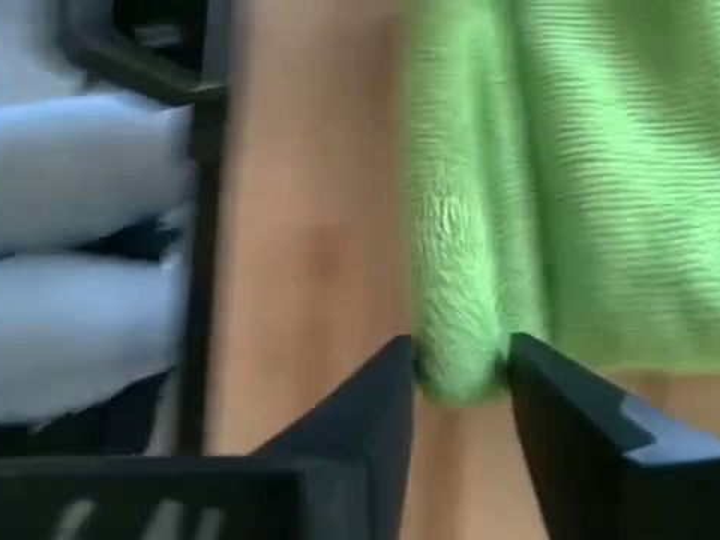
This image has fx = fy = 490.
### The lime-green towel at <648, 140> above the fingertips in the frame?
Yes.

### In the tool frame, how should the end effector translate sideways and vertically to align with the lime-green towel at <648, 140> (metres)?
0.045 metres right, then 0.044 metres up.

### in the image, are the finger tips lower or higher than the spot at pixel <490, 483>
Higher.

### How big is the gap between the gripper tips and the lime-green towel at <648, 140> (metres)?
0.068 metres.

